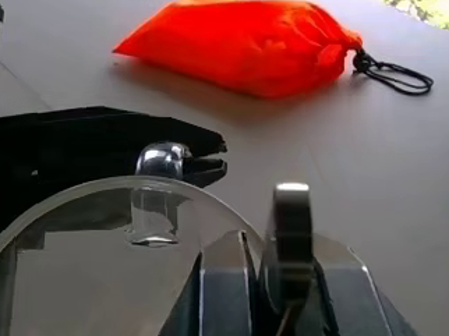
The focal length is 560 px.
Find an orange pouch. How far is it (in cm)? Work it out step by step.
Location: (267, 48)
Edges: (154, 15), (343, 65)
Size in pixels = √((343 − 154)² + (65 − 15)²) = 196 px
Physical size ≈ 17.0 cm
Depth = focal length × physical size ÷ size in pixels = 560 × 17.0 ÷ 196 = 48.6 cm
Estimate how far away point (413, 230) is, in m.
0.371
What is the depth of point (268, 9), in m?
0.454
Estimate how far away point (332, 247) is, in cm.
8.4
